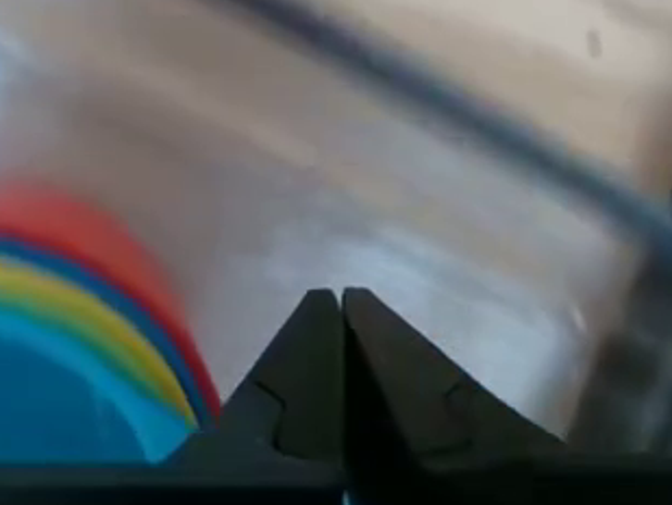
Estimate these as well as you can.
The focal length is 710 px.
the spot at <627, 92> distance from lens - 18.5 centimeters.
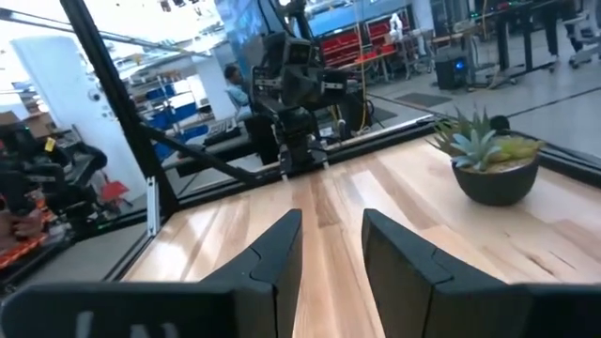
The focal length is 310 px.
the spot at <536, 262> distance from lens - 30.7 centimeters.
